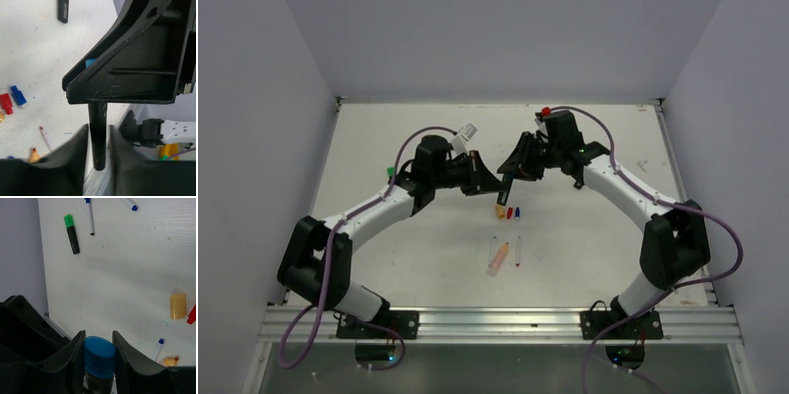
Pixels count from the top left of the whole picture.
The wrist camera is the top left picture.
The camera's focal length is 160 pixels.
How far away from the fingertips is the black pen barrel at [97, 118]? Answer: The fingertips are 2.6 cm from the black pen barrel at [97, 118].
